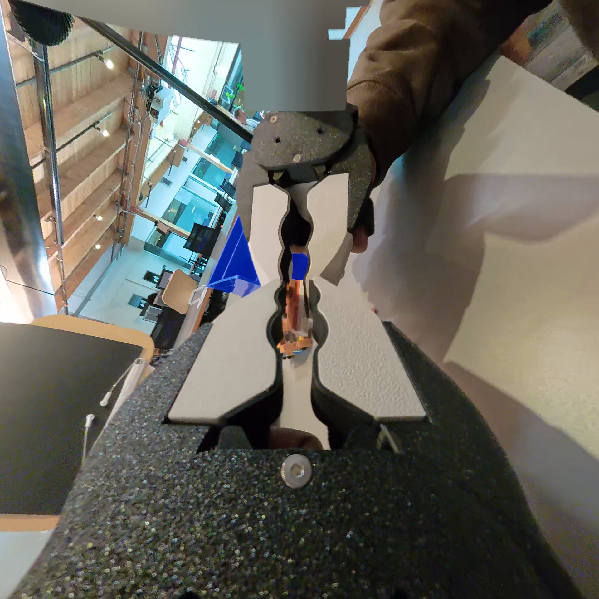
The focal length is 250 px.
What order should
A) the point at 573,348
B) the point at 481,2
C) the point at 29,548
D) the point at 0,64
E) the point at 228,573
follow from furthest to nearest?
the point at 29,548
the point at 0,64
the point at 481,2
the point at 573,348
the point at 228,573

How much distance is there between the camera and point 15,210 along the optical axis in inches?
99.98

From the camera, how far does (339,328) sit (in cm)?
9.2

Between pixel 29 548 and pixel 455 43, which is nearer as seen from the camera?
pixel 455 43

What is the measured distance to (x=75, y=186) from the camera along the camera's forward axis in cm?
447.1

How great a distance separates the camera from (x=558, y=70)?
949 millimetres

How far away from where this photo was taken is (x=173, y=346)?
2377 mm

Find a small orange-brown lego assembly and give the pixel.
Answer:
(293,324)

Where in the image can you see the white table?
(486,291)

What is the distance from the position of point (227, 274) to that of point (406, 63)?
0.48m

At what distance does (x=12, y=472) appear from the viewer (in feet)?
1.29

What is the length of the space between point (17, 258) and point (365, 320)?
182.01 inches

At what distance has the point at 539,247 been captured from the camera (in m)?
0.15

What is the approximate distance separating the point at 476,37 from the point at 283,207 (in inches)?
10.00

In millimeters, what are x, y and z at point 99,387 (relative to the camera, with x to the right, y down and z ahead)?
(-390, 173, 491)

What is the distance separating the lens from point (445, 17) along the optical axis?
0.22 meters

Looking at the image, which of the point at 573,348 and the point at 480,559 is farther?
the point at 573,348

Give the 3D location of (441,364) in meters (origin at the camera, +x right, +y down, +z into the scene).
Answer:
(0.096, 0.044, 0.170)

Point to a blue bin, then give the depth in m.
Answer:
(235,262), 0.601 m
